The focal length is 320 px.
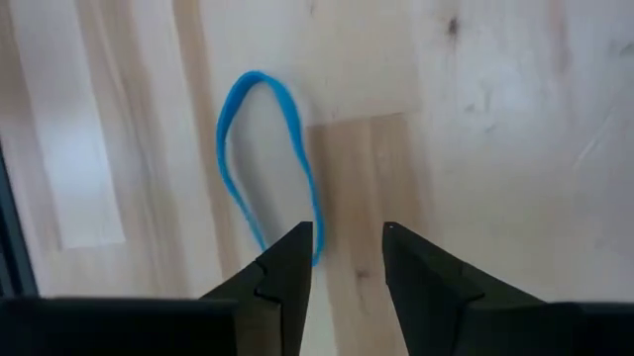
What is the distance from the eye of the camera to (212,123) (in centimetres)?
12.6

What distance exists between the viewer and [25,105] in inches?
5.59

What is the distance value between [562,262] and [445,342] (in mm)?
74

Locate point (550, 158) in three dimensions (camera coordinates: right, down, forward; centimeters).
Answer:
(7.7, -0.7, 10.6)

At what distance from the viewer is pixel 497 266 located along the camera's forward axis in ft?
0.37

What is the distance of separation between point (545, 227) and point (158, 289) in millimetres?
155

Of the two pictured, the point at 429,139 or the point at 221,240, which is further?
the point at 221,240

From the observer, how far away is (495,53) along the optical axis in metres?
0.10

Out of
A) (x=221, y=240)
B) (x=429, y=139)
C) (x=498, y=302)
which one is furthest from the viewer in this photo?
(x=221, y=240)

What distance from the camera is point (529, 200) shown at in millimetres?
109

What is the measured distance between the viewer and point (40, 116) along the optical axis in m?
0.14

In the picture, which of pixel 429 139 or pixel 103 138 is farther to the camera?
pixel 103 138

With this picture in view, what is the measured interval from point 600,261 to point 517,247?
1.02 inches

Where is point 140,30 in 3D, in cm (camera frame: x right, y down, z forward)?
(-7.1, -5.9, 12.7)

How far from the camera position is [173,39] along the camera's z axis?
0.12 meters

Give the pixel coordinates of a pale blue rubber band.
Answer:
(230, 157)

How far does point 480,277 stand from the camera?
0.07m

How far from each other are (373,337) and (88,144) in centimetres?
14.5
